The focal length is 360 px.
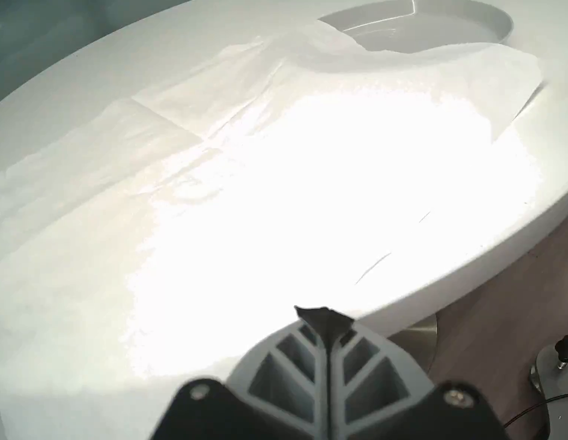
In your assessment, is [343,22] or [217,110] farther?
[343,22]

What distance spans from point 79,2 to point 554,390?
4.288 ft

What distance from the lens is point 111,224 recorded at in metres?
0.207

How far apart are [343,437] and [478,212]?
0.373 ft

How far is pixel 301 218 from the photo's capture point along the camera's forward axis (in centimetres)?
17.0

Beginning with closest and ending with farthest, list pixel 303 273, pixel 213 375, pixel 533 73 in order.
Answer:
pixel 213 375 < pixel 303 273 < pixel 533 73

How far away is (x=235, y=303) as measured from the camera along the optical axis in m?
0.144

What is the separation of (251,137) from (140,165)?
0.079 metres

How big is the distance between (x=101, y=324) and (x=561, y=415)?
0.786 m

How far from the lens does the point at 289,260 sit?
0.501 feet

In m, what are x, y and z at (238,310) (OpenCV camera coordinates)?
(-0.018, 0.035, 0.142)

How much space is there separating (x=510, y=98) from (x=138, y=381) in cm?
23.8

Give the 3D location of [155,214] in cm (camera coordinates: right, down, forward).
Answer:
(-7.1, -0.3, 20.2)

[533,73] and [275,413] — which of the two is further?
[533,73]

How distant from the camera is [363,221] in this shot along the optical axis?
0.517 ft

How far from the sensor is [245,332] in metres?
0.133

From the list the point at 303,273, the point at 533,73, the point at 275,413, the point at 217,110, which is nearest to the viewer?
the point at 275,413

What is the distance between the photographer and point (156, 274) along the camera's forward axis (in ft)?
0.552

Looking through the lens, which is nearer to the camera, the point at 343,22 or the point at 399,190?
the point at 399,190

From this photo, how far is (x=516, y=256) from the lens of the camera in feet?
0.469

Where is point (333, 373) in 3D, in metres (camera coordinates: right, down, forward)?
(0.012, 0.039, 0.090)

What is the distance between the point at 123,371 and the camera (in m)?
0.135
